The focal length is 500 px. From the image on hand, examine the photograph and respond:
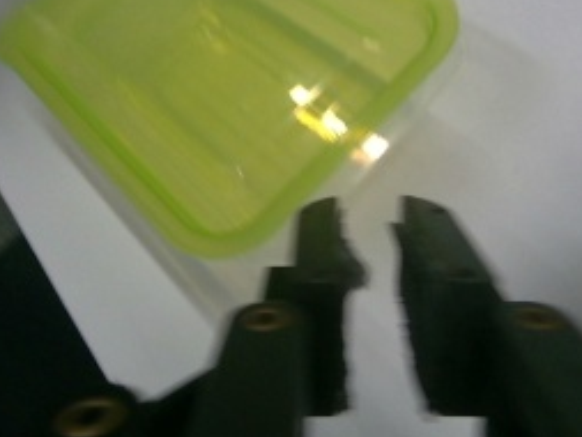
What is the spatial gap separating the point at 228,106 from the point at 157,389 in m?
0.112

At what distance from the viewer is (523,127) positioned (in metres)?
0.174

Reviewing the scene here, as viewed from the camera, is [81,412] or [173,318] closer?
[81,412]

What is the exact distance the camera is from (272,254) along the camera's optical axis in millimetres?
182

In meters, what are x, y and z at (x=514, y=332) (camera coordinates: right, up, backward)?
(0.030, -0.015, -0.065)

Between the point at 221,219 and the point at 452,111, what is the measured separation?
3.77 inches

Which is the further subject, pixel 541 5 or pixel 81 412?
pixel 541 5

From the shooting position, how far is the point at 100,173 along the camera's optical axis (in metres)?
0.215

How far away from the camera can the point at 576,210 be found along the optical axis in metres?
0.159

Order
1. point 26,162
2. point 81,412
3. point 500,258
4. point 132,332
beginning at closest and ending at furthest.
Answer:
point 81,412, point 500,258, point 132,332, point 26,162

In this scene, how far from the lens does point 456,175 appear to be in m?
0.175

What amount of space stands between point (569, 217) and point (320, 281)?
4.64 inches

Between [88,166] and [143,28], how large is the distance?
0.071m

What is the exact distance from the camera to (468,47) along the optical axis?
19.1 cm

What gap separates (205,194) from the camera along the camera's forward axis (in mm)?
197

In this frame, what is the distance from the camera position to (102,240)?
0.667ft

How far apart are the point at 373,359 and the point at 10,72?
218 millimetres

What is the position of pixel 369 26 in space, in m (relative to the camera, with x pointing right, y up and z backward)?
(0.033, 0.081, -0.207)

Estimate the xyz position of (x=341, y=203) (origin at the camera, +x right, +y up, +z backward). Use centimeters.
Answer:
(1.9, 0.6, -18.3)

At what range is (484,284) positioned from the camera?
7.3 cm

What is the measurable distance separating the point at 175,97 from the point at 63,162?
56 mm

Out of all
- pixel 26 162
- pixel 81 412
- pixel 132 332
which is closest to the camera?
pixel 81 412

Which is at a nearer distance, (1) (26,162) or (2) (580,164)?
(2) (580,164)
